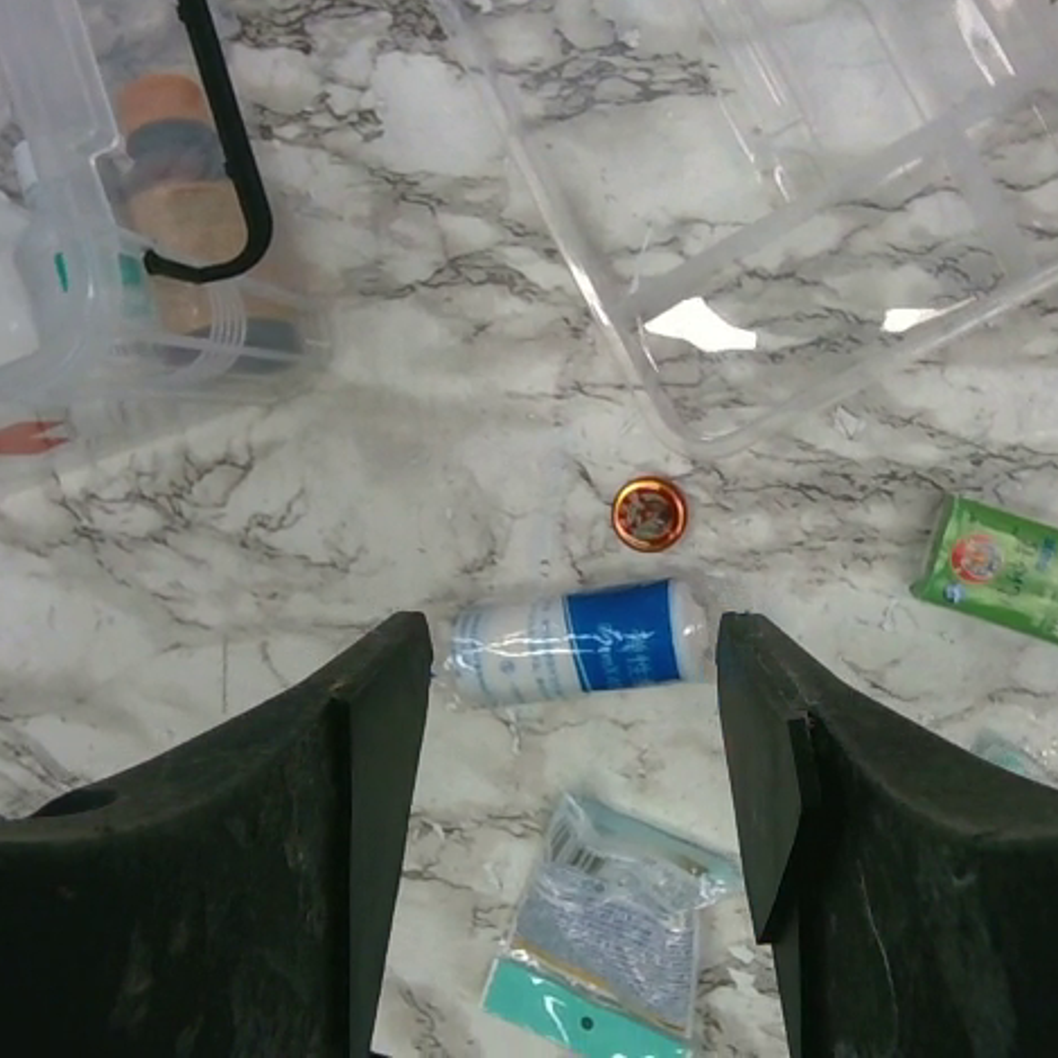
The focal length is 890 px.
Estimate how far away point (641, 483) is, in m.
0.300
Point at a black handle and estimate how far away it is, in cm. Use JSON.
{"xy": [195, 14], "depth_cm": 25.4}
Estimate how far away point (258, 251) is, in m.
0.256
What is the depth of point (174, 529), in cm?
34.7
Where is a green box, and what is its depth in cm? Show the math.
Location: (1023, 574)
Edges: (1008, 626), (1041, 525)
Size in the image = √((1041 − 1008)² + (626 − 525)²) = 106 px
Real size ≈ 3.2 cm
Distance from the camera = focal length × real size / size in the image = 890 × 3.2 / 106 = 26.9 cm
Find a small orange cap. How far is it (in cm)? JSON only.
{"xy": [161, 98], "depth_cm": 29.4}
